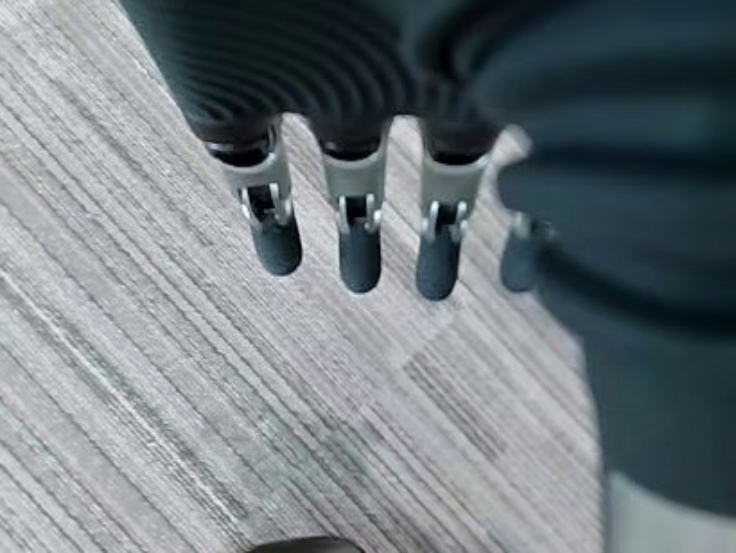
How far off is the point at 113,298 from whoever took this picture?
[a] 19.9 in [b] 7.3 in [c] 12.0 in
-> a
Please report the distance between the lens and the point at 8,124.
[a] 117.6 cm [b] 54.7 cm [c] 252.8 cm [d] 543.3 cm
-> b
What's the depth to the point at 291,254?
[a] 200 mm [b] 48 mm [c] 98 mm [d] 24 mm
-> a
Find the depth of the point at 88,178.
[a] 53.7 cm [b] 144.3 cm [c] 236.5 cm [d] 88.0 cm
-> a
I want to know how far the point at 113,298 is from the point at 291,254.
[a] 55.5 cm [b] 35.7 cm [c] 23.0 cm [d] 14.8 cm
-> b
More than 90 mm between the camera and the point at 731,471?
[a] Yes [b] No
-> b
